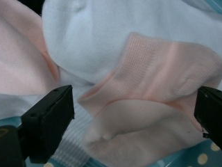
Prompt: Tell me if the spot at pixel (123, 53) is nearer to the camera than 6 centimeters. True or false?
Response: false

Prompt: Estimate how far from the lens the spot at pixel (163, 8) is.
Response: 10.0 centimeters

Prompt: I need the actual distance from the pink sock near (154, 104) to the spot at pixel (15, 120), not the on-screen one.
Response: 12.5 centimeters

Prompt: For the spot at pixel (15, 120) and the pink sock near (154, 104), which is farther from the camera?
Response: the spot at pixel (15, 120)

